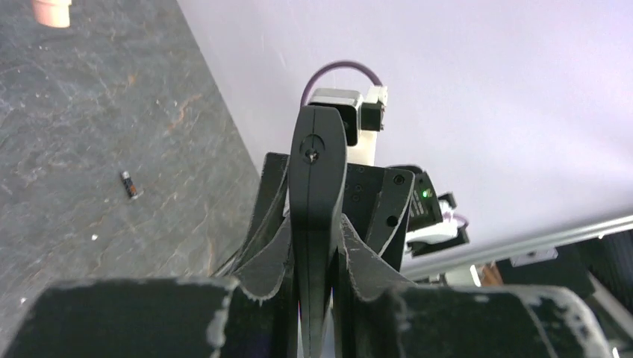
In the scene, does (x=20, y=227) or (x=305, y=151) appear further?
(x=20, y=227)

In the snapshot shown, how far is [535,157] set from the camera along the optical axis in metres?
0.742

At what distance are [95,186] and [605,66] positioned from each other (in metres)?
0.957

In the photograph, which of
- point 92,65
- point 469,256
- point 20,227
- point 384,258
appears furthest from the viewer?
point 469,256

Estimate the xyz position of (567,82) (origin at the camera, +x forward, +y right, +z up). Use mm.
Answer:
(685, 530, 209)

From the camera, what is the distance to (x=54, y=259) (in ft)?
1.181

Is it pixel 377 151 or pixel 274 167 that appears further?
pixel 377 151

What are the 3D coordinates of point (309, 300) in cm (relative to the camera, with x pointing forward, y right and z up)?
(10.7, -0.4, -4.1)

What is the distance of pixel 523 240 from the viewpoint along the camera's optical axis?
31.57 inches

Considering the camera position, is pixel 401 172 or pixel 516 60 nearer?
pixel 401 172

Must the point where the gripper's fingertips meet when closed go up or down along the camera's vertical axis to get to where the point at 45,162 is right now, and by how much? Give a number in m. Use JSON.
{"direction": "up", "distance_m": 0.039}

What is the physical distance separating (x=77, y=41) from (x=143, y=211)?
0.277 metres

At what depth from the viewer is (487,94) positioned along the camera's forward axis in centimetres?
73.0

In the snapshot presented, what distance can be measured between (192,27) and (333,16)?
1.152 feet

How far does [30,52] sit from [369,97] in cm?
45.5

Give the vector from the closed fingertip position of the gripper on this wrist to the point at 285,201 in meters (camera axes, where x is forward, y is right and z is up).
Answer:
(0.104, -0.026, 0.002)

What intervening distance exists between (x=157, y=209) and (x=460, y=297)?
0.557 metres

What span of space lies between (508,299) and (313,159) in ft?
0.211

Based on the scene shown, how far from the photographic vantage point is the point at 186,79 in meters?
0.700

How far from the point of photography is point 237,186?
0.741 m

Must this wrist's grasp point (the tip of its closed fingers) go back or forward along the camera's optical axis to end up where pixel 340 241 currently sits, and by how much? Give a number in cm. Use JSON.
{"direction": "back", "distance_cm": 4.0}

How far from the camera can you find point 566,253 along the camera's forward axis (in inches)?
34.45

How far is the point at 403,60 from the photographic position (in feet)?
2.464

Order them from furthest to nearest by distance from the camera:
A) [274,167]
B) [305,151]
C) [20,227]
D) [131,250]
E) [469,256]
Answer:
[469,256] → [131,250] → [20,227] → [274,167] → [305,151]

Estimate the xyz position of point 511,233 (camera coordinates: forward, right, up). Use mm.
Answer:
(805, 480, -138)

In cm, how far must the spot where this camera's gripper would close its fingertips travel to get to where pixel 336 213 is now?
5.7

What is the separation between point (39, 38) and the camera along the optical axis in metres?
0.433
